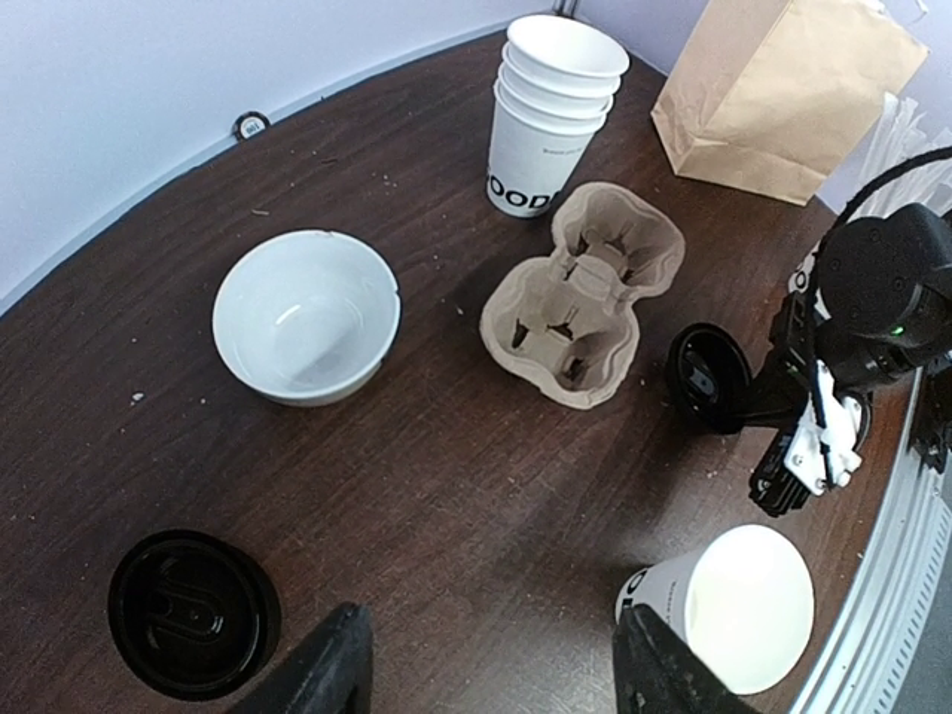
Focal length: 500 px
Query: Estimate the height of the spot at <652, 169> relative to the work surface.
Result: It's 0.0 cm up.
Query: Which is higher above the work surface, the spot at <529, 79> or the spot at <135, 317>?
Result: The spot at <529, 79> is higher.
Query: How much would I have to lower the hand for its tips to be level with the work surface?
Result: The drop is 21.7 cm.
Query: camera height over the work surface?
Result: It's 32.2 cm up.
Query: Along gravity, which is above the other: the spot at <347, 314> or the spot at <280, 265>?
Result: It's the spot at <280, 265>.
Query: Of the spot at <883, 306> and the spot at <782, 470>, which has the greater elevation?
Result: It's the spot at <883, 306>.
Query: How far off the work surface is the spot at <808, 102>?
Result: It's 14.2 cm up.
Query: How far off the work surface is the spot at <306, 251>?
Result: Its height is 5.6 cm.
